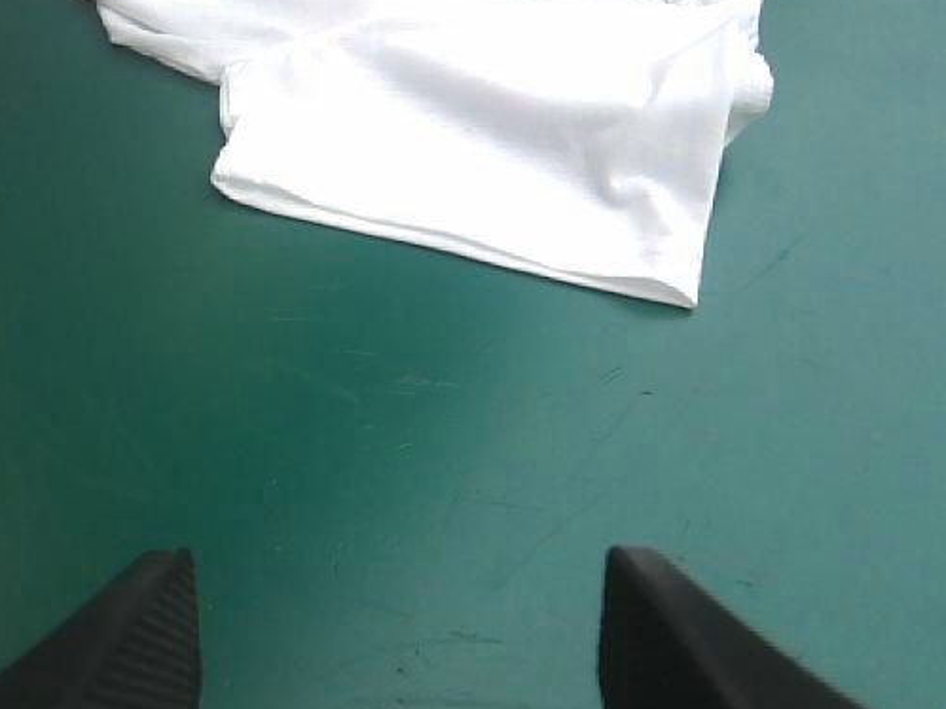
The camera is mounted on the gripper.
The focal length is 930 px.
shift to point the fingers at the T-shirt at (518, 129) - right 51 mm, up 30 mm
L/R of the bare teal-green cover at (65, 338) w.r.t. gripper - left
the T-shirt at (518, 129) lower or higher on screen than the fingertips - higher
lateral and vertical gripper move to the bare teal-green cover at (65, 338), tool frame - left 112 mm, down 32 mm
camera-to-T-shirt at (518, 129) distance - 372 mm
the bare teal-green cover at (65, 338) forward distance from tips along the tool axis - 205 mm
